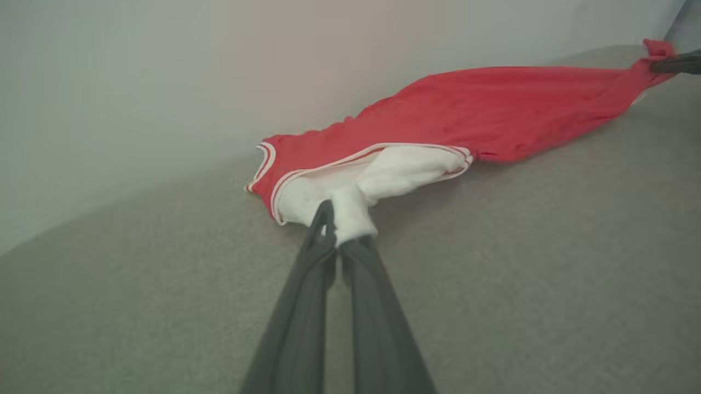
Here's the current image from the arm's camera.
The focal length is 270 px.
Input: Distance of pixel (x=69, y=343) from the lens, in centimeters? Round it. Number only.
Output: 19
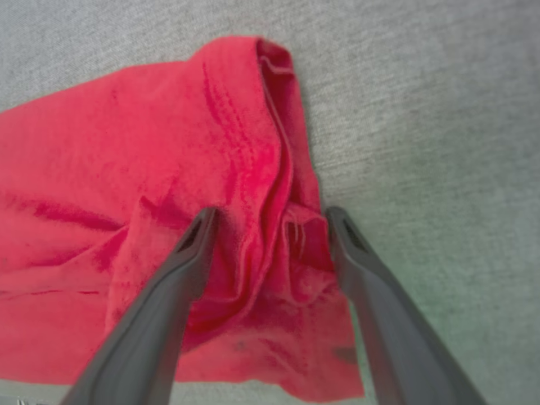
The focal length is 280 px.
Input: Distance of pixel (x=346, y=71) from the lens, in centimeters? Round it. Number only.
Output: 9
